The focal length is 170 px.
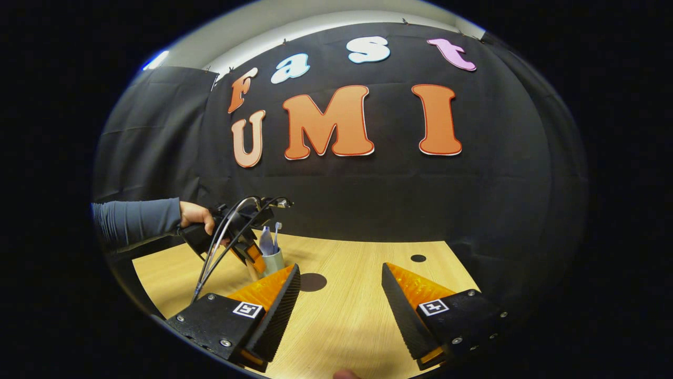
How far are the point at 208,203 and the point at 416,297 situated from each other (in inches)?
47.28

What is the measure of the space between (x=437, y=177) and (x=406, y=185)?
11.2 centimetres

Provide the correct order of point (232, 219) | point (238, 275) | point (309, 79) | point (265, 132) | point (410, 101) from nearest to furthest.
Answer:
1. point (232, 219)
2. point (238, 275)
3. point (410, 101)
4. point (309, 79)
5. point (265, 132)

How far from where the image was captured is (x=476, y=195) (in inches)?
17.30

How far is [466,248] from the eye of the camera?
0.488 metres

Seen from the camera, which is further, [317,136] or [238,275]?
[317,136]

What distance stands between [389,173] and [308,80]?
1.774 feet

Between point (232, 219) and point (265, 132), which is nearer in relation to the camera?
point (232, 219)

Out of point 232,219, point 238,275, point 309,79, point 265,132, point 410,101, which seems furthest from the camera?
point 265,132

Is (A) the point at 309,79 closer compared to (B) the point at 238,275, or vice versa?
(B) the point at 238,275

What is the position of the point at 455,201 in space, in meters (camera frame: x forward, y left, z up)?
(0.477, -0.405, -0.030)

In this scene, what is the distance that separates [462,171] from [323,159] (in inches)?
19.44

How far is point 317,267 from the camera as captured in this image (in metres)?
0.460

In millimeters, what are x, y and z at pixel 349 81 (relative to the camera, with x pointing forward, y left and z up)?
(491, -45, 469)

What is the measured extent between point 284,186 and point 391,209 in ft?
1.456

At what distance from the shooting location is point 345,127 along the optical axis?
0.533 metres

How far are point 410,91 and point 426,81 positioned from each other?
0.277 ft

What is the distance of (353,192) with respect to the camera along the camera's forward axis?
594mm

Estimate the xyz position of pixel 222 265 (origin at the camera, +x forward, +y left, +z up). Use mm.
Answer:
(421, 386, -270)

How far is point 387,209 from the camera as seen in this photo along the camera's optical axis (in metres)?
0.570

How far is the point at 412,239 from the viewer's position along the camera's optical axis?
1.868 feet

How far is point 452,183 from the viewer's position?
18.39 inches

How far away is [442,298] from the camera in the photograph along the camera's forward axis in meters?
0.066
